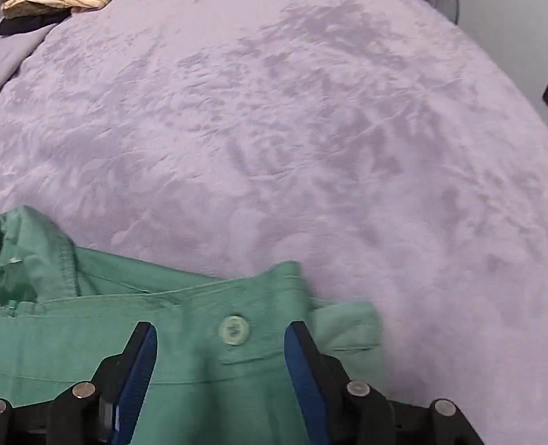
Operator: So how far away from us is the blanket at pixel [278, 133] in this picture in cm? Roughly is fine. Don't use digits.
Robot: twenty-five centimetres
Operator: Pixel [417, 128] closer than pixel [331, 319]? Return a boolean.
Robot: false
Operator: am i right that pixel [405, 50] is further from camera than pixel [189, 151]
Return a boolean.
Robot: true
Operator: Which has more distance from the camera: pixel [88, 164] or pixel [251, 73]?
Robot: pixel [251, 73]
